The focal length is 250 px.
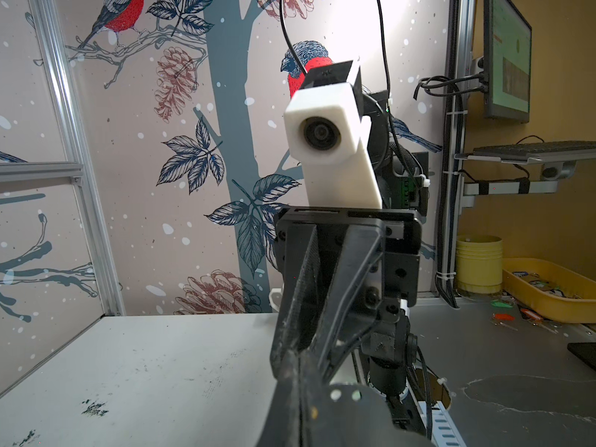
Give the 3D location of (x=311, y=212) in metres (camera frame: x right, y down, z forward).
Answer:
(0.009, -0.007, 0.173)

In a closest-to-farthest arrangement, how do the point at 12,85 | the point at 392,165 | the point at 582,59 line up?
1. the point at 392,165
2. the point at 12,85
3. the point at 582,59

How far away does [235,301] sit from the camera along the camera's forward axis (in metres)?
0.791

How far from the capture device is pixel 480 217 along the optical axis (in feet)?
2.422

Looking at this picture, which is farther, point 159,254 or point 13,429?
point 159,254

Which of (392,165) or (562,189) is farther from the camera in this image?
(562,189)

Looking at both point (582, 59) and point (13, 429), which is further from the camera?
point (582, 59)

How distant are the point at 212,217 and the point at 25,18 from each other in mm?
621

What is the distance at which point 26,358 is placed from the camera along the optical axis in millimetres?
585

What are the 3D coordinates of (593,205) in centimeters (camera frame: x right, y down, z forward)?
(83.3, -4.8, 71.2)

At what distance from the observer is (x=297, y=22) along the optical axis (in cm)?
58.8

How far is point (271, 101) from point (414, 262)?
58.5cm

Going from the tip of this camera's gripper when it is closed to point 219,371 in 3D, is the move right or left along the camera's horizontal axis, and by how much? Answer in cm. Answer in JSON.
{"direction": "left", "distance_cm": 16.4}

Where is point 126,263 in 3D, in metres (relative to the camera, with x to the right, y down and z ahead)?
(-0.535, 0.114, 0.783)

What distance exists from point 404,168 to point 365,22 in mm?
504

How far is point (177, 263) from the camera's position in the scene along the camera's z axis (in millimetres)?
769

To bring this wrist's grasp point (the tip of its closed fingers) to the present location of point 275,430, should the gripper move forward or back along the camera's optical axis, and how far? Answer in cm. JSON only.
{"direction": "back", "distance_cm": 3.3}

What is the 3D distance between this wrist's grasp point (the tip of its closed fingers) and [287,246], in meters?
0.068

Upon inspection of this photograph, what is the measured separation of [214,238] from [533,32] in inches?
38.89

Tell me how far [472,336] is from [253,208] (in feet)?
1.990

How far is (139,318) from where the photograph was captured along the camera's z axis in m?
0.736

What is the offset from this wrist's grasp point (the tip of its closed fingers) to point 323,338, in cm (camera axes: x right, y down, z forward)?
(1.2, -0.2, 1.6)

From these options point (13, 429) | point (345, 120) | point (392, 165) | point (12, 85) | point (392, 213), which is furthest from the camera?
point (12, 85)

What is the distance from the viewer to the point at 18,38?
57.6cm

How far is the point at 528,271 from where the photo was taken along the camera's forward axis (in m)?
0.772

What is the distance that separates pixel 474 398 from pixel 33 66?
45.83 inches

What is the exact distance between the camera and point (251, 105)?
0.636 m
